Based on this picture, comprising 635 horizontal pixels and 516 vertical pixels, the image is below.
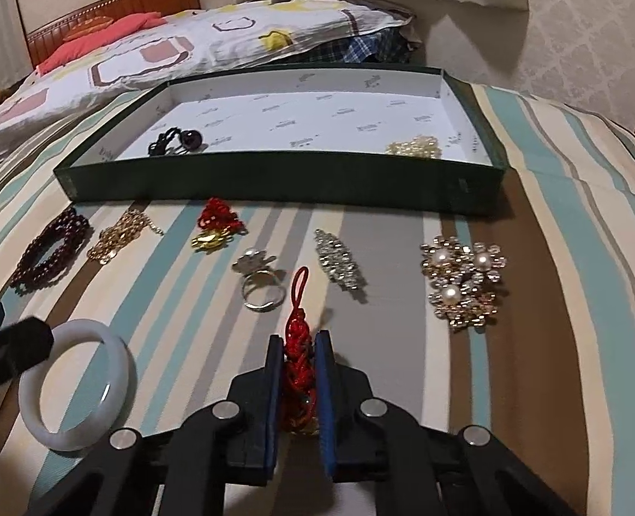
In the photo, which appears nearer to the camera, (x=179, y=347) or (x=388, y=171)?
(x=179, y=347)

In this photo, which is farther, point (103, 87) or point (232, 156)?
point (103, 87)

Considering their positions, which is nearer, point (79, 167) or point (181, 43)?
point (79, 167)

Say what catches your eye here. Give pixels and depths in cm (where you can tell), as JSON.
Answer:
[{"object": "red knotted cord charm", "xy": [297, 358]}, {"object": "ring", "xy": [261, 287]}, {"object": "pearl brooch", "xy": [462, 279], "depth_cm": 14.1}, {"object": "crystal clip", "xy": [340, 261], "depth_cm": 15.9}]

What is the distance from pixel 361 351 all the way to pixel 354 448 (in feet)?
0.215

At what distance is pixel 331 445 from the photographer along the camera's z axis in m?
0.069

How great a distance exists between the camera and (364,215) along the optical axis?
0.191 m

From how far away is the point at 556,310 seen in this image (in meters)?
0.134

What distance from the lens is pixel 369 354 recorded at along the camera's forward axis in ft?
0.429

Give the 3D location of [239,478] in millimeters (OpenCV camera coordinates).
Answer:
(-17, 50, 63)

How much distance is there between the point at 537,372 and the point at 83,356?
0.211 meters

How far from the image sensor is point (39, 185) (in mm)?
270

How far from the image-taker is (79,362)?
12.9 cm

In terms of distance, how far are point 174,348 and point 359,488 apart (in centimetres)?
9.6

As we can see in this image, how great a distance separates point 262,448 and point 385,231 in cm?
13.7

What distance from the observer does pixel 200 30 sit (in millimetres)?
720

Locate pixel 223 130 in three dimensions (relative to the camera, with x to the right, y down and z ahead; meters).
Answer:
(-0.085, -0.118, 0.287)

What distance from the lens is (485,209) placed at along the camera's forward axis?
180mm
